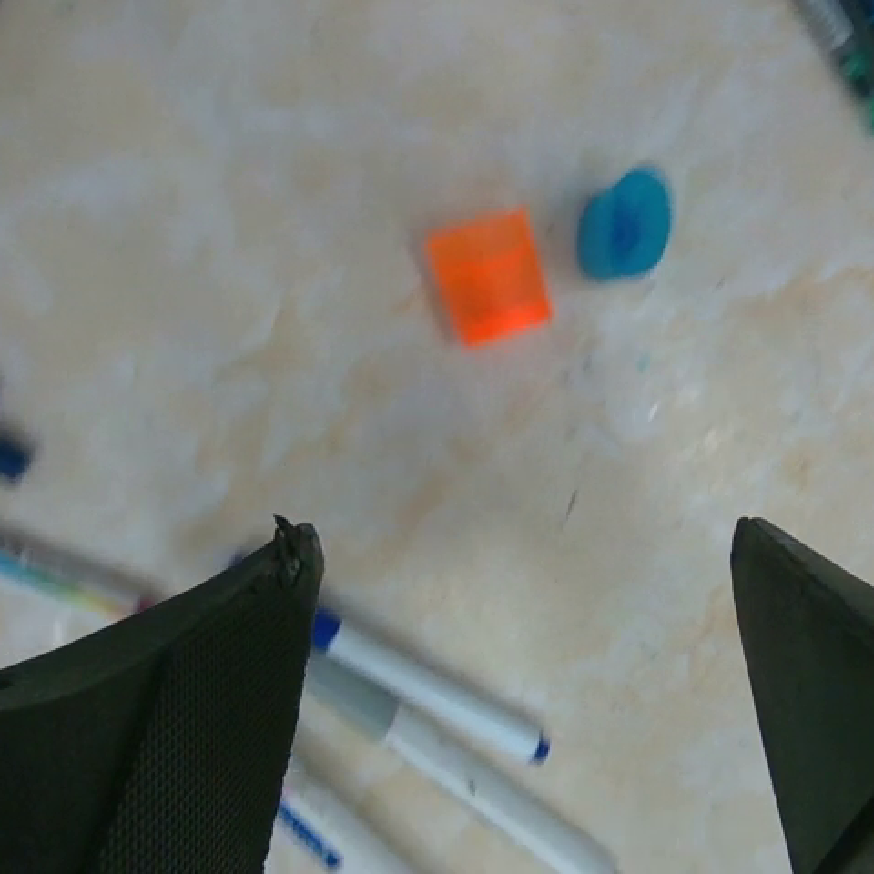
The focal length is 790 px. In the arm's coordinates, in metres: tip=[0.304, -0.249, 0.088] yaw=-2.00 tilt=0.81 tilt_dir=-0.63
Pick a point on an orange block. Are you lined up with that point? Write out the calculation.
Orange block: at (483, 259)
Going straight down, the gripper lands at: (479, 487)
Offset right in the picture ~ -0.001 m
Offset up in the picture ~ 0.060 m
Picture right, in the arm's axes = (cos(yaw), sin(yaw)) = (cos(-2.00), sin(-2.00)) = (-0.416, -0.909)
Picture up, in the arm's axes = (-sin(yaw), cos(yaw)) = (0.909, -0.416)
Move = offset right * picture right + offset up * picture up = -0.001 * (-0.416, -0.909) + 0.060 * (0.909, -0.416) = (0.055, -0.024) m
Target = tip + move = (0.304, -0.249) + (0.055, -0.024) = (0.359, -0.273) m
Length of the move = sqrt(0.055**2 + (-0.024)**2) = 0.060 m
Lined up (within 0.02 m)? 0.060 >= 0.02, so no
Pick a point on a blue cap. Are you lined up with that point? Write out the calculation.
Blue cap: at (623, 226)
Going straight down, the gripper lands at: (479, 487)
Offset right in the picture ~ 0.032 m
Offset up in the picture ~ 0.067 m
Picture right, in the arm's axes = (cos(yaw), sin(yaw)) = (cos(-2.00), sin(-2.00)) = (-0.416, -0.909)
Picture up, in the arm's axes = (-sin(yaw), cos(yaw)) = (0.909, -0.416)
Move = offset right * picture right + offset up * picture up = 0.032 * (-0.416, -0.909) + 0.067 * (0.909, -0.416) = (0.048, -0.057) m
Target = tip + move = (0.304, -0.249) + (0.048, -0.057) = (0.352, -0.306) m
Length of the move = sqrt(0.048**2 + (-0.057)**2) = 0.075 m
Lined up (within 0.02 m)? 0.075 >= 0.02, so no
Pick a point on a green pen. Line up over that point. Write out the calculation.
Green pen: at (854, 50)
Going straight down, the gripper lands at: (479, 487)
Offset right in the picture ~ 0.104 m
Offset up in the picture ~ 0.123 m
Picture right, in the arm's axes = (cos(yaw), sin(yaw)) = (cos(-2.00), sin(-2.00)) = (-0.416, -0.909)
Picture up, in the arm's axes = (-sin(yaw), cos(yaw)) = (0.909, -0.416)
Move = offset right * picture right + offset up * picture up = 0.104 * (-0.416, -0.909) + 0.123 * (0.909, -0.416) = (0.069, -0.146) m
Target = tip + move = (0.304, -0.249) + (0.069, -0.146) = (0.373, -0.395) m
Length of the move = sqrt(0.069**2 + (-0.146)**2) = 0.161 m
Lined up already (within 0.02 m)? 0.161 >= 0.02, so no
